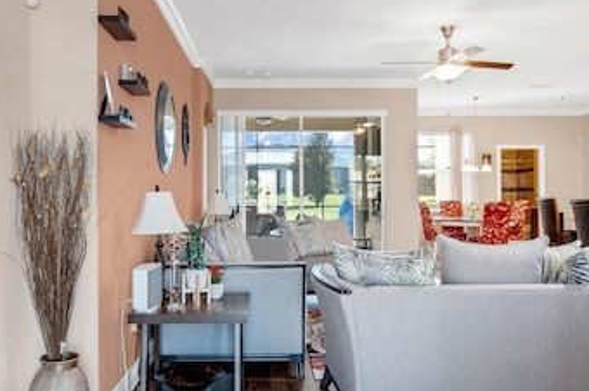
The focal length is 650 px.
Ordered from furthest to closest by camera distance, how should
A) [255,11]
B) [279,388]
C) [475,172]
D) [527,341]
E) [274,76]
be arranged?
[475,172], [274,76], [255,11], [279,388], [527,341]

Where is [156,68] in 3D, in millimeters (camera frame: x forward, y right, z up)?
(5027, -1005, 933)

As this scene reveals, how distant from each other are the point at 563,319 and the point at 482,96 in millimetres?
7348

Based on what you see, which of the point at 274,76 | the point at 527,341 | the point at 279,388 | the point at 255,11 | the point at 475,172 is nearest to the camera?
the point at 527,341

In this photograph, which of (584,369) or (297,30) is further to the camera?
(297,30)

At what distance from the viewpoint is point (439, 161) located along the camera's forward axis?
12.0 m

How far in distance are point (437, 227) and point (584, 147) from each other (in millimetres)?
3824

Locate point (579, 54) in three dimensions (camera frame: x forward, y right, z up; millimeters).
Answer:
(6914, 3078, 1521)

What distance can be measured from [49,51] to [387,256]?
183 centimetres

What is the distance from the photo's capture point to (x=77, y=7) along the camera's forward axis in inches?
129

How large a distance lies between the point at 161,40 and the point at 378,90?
3.97 metres

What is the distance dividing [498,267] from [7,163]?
2.26 m

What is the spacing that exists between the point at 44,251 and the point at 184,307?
3.42 feet

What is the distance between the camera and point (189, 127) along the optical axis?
6.77 m

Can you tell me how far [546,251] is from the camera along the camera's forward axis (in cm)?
322

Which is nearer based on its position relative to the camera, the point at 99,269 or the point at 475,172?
the point at 99,269

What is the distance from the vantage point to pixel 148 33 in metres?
4.76

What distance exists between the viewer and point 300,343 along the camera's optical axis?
4278 mm

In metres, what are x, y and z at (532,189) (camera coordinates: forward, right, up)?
(12.02, 4.50, 0.11)

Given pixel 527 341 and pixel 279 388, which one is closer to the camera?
pixel 527 341

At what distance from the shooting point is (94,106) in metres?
3.26

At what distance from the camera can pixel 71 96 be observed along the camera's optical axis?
10.5 feet

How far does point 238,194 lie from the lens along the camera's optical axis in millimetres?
8863
